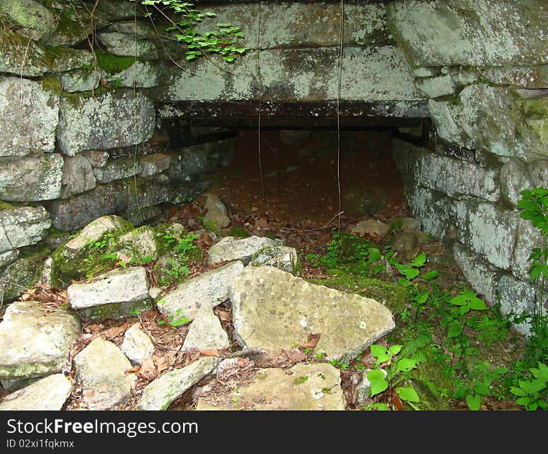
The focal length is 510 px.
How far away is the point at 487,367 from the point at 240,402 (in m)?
1.74

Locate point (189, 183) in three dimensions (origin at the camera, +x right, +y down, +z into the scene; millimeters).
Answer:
(-890, -457, 5359)

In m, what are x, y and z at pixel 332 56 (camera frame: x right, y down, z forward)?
(0.51, -1.50, 4.45)

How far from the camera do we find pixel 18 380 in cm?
311

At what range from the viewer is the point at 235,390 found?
2.89m

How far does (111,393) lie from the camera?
301 cm

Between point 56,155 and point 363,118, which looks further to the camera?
point 363,118

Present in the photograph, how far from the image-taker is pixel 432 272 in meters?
4.16

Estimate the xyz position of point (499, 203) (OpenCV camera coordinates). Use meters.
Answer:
(1.66, -0.17, 3.74)

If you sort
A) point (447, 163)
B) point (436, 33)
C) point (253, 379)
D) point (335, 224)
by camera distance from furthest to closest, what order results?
point (335, 224) > point (447, 163) > point (436, 33) > point (253, 379)

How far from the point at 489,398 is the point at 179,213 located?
326 cm

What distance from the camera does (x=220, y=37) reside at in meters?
4.38

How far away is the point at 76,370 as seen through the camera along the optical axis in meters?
3.16

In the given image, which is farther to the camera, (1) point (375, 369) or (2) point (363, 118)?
(2) point (363, 118)

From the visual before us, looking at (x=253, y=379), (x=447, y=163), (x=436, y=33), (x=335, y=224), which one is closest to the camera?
(x=253, y=379)

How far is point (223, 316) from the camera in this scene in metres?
3.56

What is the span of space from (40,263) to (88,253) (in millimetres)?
349

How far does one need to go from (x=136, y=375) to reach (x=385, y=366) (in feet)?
5.07

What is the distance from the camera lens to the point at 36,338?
3.21 metres

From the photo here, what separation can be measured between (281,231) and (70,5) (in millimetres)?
2713

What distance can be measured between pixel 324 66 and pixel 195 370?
2.86 m

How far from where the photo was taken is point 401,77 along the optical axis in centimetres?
445

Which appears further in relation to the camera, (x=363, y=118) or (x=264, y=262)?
(x=363, y=118)
